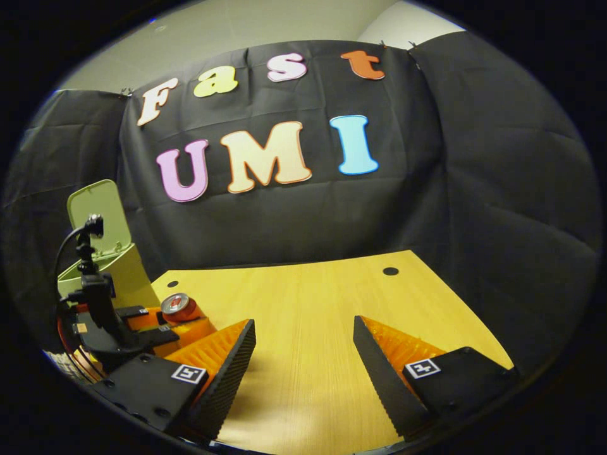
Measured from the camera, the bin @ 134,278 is 29.8 centimetres away.
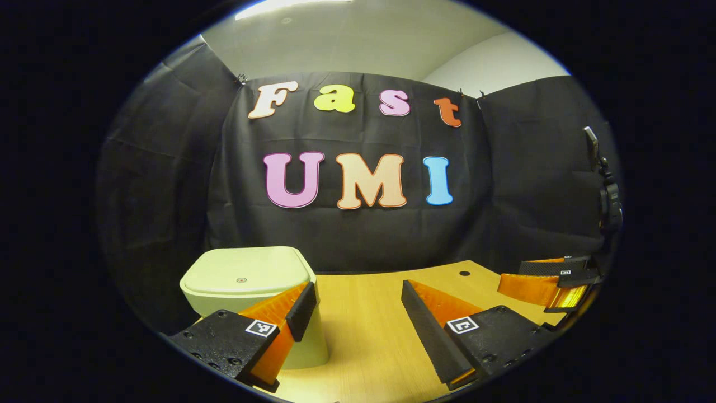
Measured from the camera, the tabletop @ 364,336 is 33.6 centimetres away.
